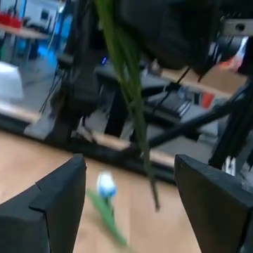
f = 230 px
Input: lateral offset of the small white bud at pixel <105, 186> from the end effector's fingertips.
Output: left by 1.6 centimetres
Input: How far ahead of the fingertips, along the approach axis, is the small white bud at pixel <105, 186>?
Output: about 24.1 centimetres
